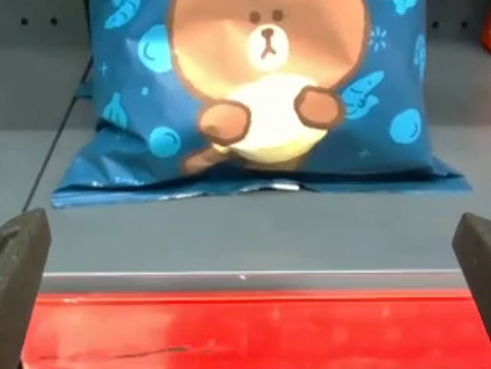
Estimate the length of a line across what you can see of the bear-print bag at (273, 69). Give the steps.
Real size ≈ 16.2 cm
Edge pixels: (91, 78), (425, 63)
Size in pixels = √((425 − 91)² + (78 − 63)²) = 334 px
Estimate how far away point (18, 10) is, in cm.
44.3
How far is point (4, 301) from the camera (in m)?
0.097
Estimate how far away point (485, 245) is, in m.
0.111
